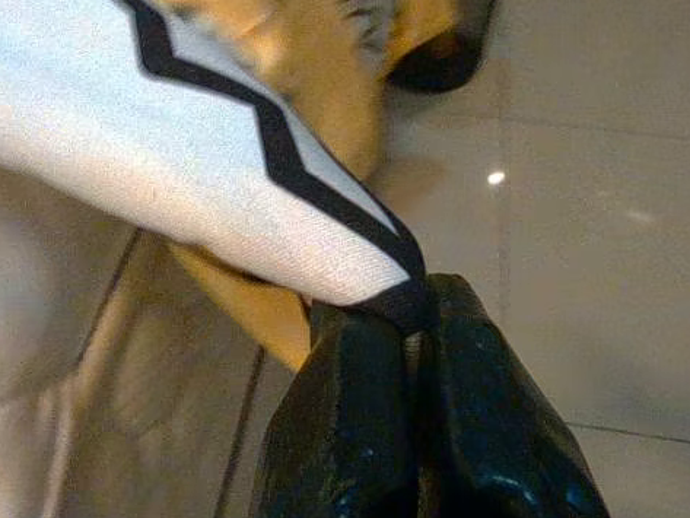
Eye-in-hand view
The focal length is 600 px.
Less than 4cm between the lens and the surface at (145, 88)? No.
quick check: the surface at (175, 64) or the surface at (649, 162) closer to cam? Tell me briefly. the surface at (175, 64)
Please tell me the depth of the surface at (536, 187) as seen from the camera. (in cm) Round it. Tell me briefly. Somewhere near 89cm.
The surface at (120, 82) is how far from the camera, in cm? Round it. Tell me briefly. Roughly 9cm.
